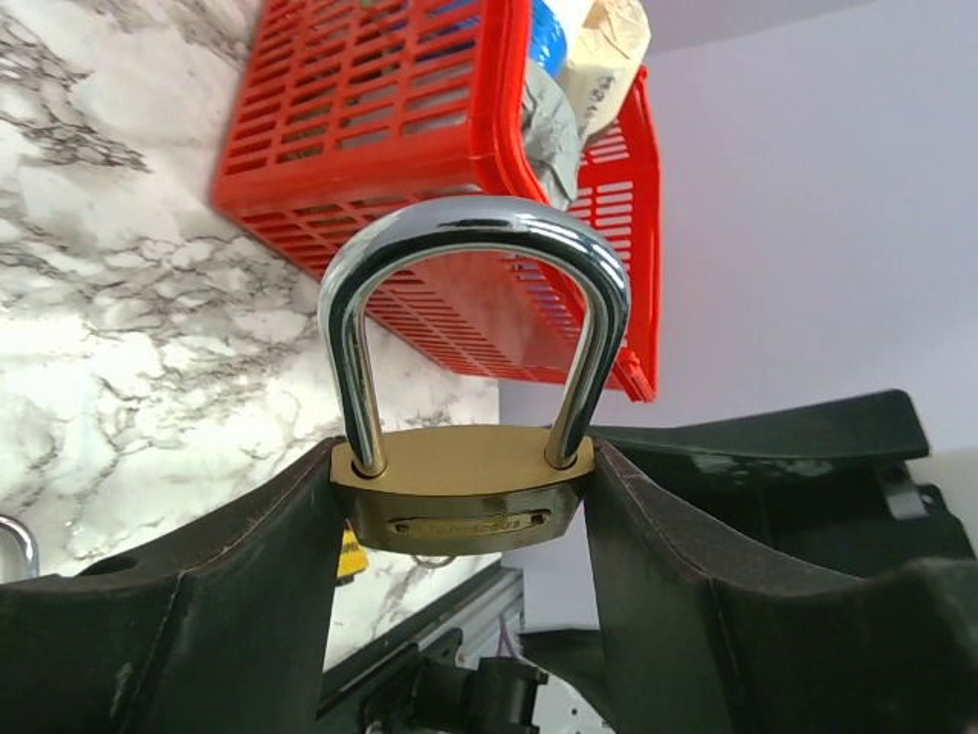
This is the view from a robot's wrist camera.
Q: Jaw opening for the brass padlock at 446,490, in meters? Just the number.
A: 0.049
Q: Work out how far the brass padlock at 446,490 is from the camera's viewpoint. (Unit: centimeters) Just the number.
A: 12.5
